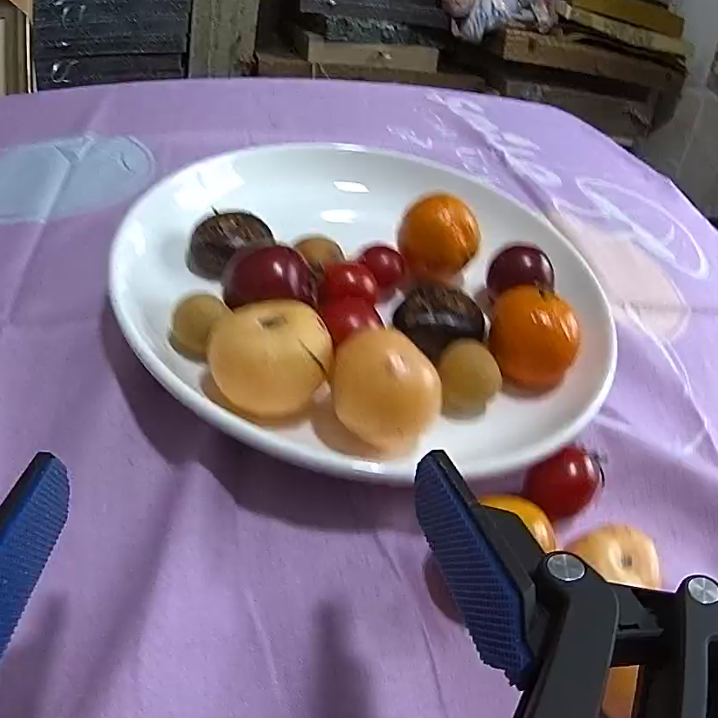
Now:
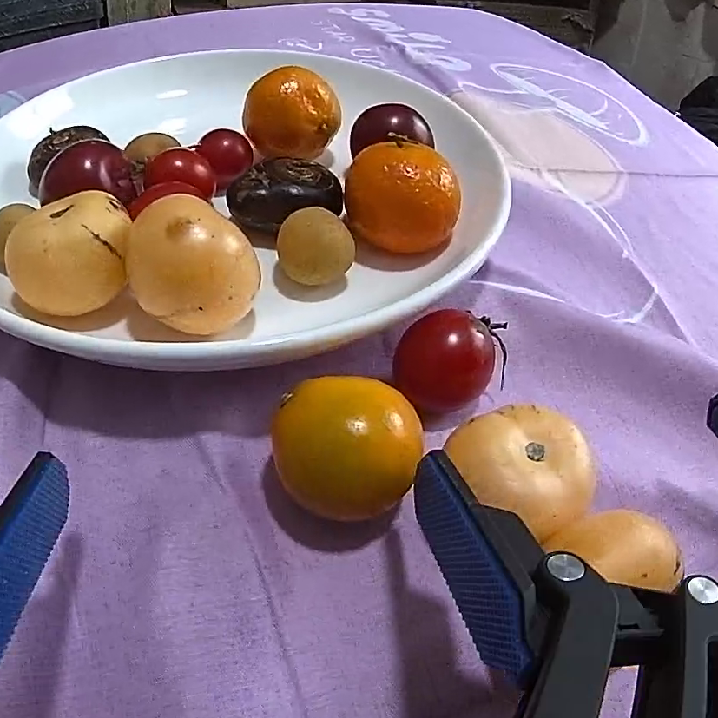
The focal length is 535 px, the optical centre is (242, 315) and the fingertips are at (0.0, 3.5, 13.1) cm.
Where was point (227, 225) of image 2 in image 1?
[420, 358]
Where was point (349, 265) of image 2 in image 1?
[493, 395]
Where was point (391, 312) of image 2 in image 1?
[539, 450]
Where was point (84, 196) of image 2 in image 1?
[290, 308]
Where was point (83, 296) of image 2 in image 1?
[287, 401]
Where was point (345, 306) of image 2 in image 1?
[495, 434]
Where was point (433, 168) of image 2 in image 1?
[565, 317]
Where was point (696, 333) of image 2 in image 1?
out of view
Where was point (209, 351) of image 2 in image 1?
[400, 470]
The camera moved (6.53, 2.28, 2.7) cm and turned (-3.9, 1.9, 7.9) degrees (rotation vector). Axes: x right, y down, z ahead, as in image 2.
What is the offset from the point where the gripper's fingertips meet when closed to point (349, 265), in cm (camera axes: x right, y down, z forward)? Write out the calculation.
In image 1: (493, 395)
Lens distortion: too large to triangulate
Estimated depth ≈ 18.6 cm
Right of the camera = (x − centre x) × depth ÷ focal length = (349 − 242) × 18.6 ÷ 535 = 3.7 cm
Down from the camera = (y − centre y) × depth ÷ focal length = (265 − 315) × 18.6 ÷ 535 = -1.7 cm
Offset = (right, down, depth) − fingertips = (3.7, -1.7, 18.6) − (0.0, 3.5, 13.1) = (3.7, -5.2, 5.5) cm
If I closed now, would that point be between the fingertips? no
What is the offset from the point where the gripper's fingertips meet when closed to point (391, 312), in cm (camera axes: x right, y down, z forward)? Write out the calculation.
In image 1: (539, 450)
Lens distortion: too large to triangulate
Estimated depth ≈ 14.5 cm
Right of the camera ≈ 4.2 cm
Down from the camera ≈ -0.1 cm
Offset = (right, down, depth) − fingertips = (4.2, -0.1, 14.5) − (0.0, 3.5, 13.1) = (4.2, -3.6, 1.4) cm
If I closed now, would that point be between the fingertips? no
